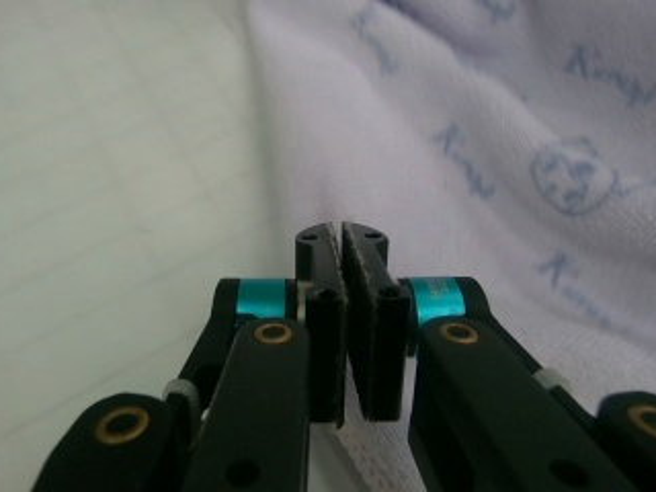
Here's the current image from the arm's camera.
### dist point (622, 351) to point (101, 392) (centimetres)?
12.2 cm

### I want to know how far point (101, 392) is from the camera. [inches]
4.4 in

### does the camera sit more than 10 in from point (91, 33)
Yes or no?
no

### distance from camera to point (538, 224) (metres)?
0.115 m

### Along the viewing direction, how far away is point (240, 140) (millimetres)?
153 mm

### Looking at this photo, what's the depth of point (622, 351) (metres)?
0.099 m

